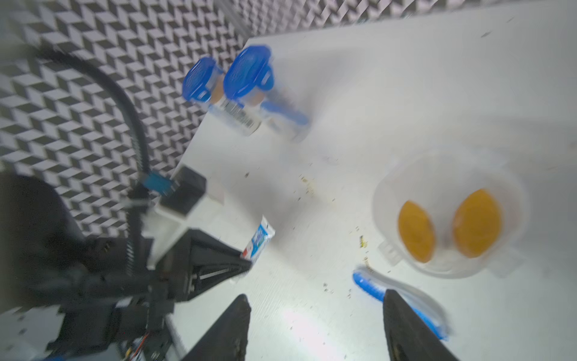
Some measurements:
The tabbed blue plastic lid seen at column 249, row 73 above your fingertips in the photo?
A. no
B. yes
B
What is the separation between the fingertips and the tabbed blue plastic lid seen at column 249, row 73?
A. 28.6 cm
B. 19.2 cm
A
